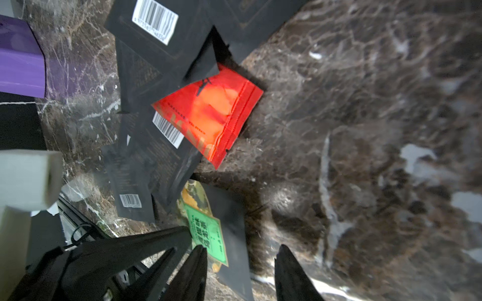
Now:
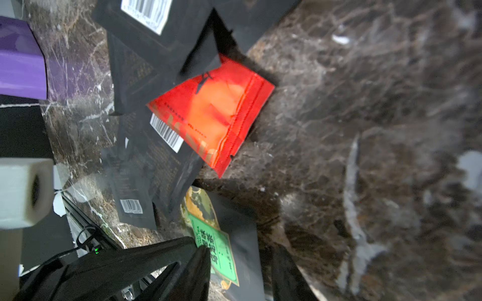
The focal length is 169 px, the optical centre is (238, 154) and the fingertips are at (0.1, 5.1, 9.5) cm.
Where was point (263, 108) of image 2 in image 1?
[254, 110]
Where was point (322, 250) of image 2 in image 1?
[303, 230]
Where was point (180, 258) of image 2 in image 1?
[176, 244]
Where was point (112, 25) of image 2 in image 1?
[123, 34]
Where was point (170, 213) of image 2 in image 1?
[168, 205]
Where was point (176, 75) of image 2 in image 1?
[181, 79]
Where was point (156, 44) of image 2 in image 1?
[163, 52]
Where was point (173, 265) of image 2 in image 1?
[170, 250]
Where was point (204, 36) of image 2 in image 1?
[205, 48]
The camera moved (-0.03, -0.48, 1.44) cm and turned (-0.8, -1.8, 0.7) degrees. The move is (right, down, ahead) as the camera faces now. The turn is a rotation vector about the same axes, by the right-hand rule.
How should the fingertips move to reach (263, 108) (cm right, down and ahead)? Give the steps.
Same point in image 1: (254, 110)
Lens distortion: small
With the camera's turn undone = (254, 110) rotated by (0.8, 1.8, -0.7) degrees = (259, 107)
Disparity in x = 259 - 263 = -4 px, too small to triangulate
Estimated depth ~ 8.6 cm
Right of the camera ~ 1.3 cm
Down from the camera ~ -2.2 cm
Offset = (right, down, depth) - fingertips = (1.3, -2.2, 8.6) - (0.1, 5.1, 9.5) = (1.2, -7.3, -0.9) cm
Would the fingertips close on that exact spot? no
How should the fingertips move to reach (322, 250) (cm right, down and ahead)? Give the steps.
Same point in image 1: (303, 230)
Lens distortion: small
With the camera's turn undone = (303, 230) rotated by (0.8, 1.8, -0.7) degrees = (310, 227)
Disparity in y = 227 - 250 = -23 px
Pixels from centre = 227 - 154 = 73 px
Depth = (focal length * move down - pixels from centre * move ahead) / disparity = (169 * (-0.48) - 73 * 1.44) / (-23) = (-81.12 - 105.12) / (-23) = -186.24 / (-23) = 8.1 cm
Right of the camera ~ 4.0 cm
Down from the camera ~ 4.3 cm
Offset = (right, down, depth) - fingertips = (4.0, 4.3, 8.1) - (0.1, 5.1, 9.5) = (3.9, -0.8, -1.4) cm
Would the fingertips close on that exact spot? maybe
